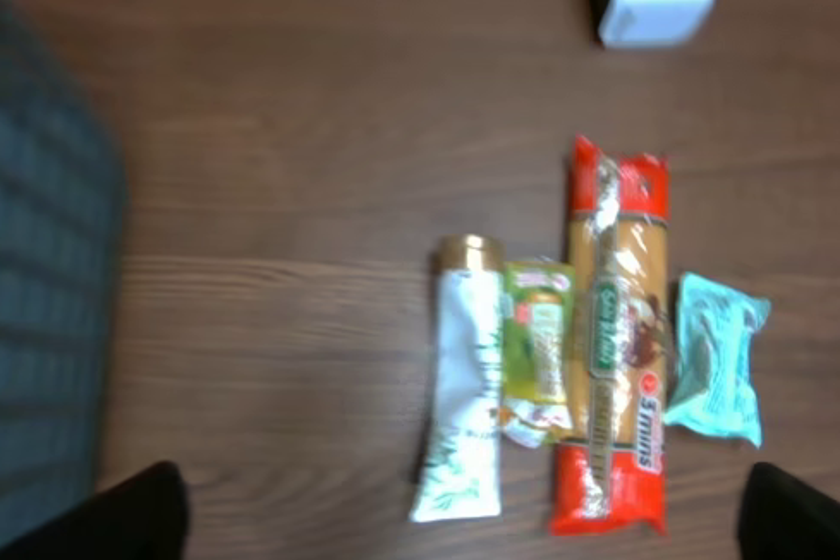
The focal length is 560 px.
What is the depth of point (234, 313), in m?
0.44
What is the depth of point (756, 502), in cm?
8.5
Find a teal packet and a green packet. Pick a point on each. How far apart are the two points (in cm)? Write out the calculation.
Teal packet: pixel (720, 315), depth ≈ 45.0 cm
Green packet: pixel (538, 306), depth ≈ 41.7 cm
Gap across the image ≈ 15.3 cm
Depth gap = 45.0 - 41.7 = 3.3 cm
Total distance = sqrt(gap across the image^2 + depth gap^2) = sqrt(15.3^2 + 3.3^2) = 15.7 cm
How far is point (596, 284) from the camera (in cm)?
44.3
